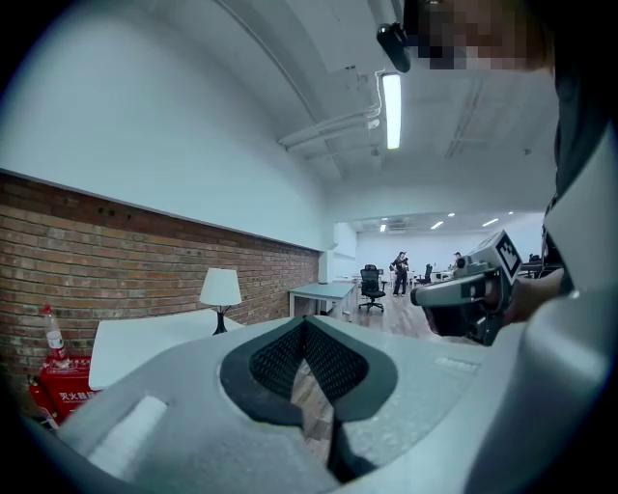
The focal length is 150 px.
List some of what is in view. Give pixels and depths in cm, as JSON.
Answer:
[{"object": "lamp", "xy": [221, 295], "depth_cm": 60.3}]

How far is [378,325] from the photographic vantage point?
7.985 ft

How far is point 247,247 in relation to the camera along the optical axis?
1450 mm

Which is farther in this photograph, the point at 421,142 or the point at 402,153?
the point at 402,153

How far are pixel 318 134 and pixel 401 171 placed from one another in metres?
2.110

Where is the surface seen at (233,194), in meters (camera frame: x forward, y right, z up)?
(1.145, -0.656, 0.445)

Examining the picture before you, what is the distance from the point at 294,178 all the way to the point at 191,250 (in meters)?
1.767

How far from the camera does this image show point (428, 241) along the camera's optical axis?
5.344 meters

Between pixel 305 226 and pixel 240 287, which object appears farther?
pixel 305 226

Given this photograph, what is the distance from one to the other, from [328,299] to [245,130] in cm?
218.4

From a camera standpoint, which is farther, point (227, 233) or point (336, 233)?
point (336, 233)

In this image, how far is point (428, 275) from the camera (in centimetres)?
518.5

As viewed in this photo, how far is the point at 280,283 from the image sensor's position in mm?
1937

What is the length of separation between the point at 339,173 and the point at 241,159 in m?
2.438

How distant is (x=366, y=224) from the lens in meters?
5.655

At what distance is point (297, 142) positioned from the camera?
1.876 meters

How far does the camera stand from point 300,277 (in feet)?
8.116

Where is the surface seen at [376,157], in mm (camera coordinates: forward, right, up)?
(2537, 1360, 1780)
